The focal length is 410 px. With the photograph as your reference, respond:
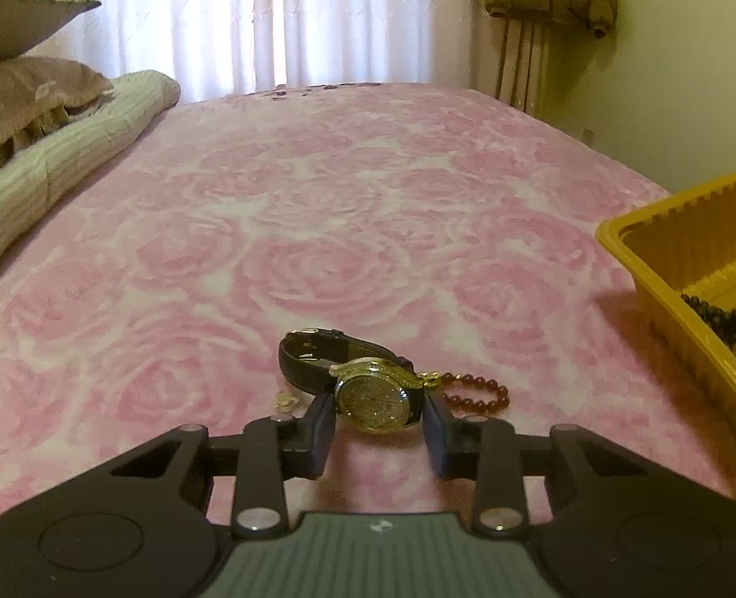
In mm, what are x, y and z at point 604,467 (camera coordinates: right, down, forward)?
(52, 37, 74)

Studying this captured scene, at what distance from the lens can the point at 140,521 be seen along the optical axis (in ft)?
0.18

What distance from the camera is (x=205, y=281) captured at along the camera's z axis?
0.901 ft

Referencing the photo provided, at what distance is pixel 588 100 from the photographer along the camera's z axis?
5.214 ft

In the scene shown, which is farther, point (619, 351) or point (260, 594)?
point (619, 351)

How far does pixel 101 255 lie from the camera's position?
309 millimetres

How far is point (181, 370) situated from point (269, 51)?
1.63 metres

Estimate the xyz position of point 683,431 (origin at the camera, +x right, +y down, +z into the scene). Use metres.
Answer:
(0.160, 0.068, 0.157)

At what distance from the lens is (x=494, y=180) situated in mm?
447

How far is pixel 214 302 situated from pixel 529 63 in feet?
6.25

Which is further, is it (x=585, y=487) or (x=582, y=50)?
(x=582, y=50)

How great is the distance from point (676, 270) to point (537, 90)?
70.63 inches

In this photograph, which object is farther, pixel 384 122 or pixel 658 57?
pixel 658 57

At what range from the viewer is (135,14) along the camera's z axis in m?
1.22

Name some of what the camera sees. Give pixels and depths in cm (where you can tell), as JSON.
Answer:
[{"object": "striped blanket", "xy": [31, 171]}, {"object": "small red bead bracelet", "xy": [475, 390]}, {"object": "gold-faced watch", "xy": [373, 402], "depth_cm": 14.9}]

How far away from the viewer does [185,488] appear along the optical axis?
0.227 feet

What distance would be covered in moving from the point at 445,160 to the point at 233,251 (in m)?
0.33

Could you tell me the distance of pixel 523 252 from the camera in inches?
12.06
